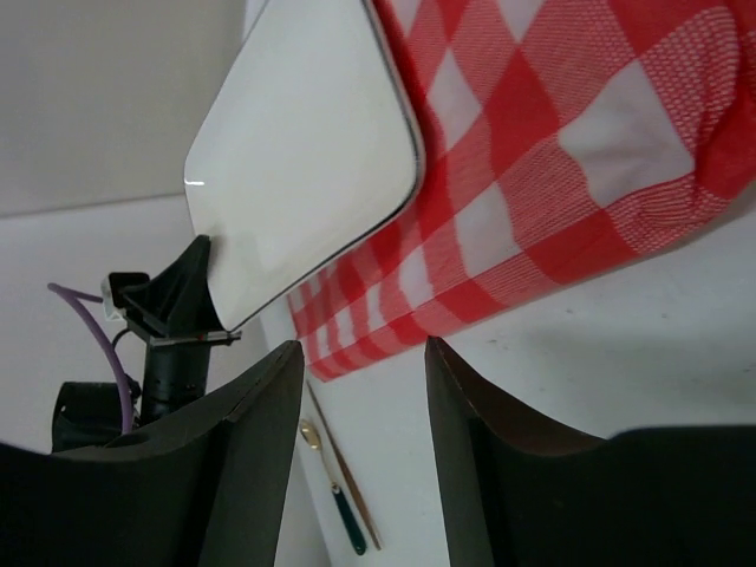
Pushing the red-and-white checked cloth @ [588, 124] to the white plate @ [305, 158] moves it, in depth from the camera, farther
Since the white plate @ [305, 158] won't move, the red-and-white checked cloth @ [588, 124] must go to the left in the image to meet it.
